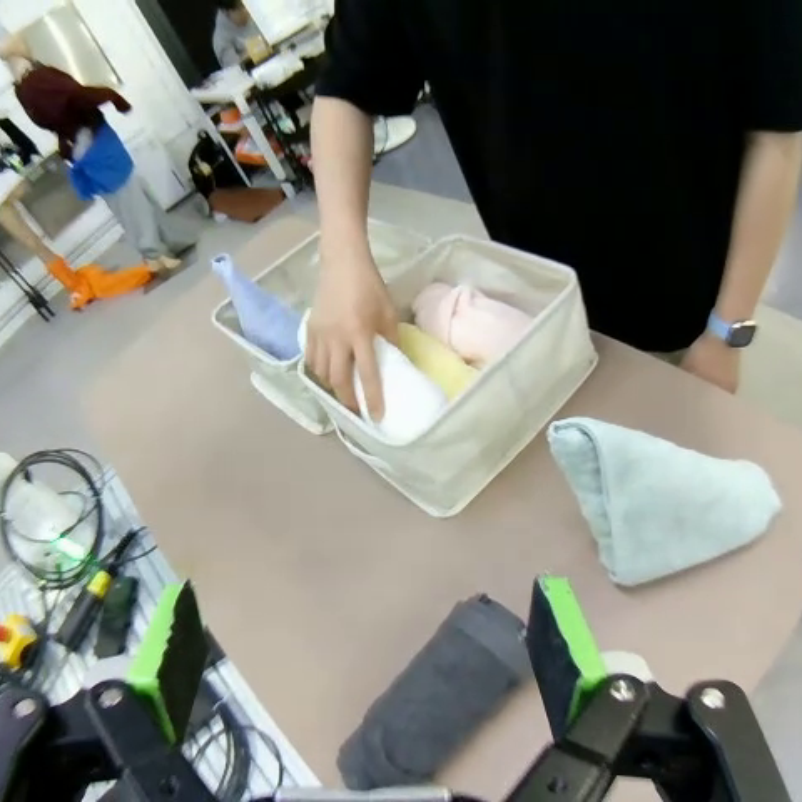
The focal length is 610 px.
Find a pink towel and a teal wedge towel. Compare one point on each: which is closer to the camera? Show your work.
Pink towel: at (480, 326), depth ~ 70.4 cm
Teal wedge towel: at (665, 508), depth ~ 45.7 cm
Depths: 45.7 < 70.4
Closer to the camera: teal wedge towel
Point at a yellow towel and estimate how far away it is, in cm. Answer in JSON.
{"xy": [428, 351], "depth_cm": 71.3}
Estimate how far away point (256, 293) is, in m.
0.812
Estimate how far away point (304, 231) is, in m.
1.184
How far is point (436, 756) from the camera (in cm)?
45.5
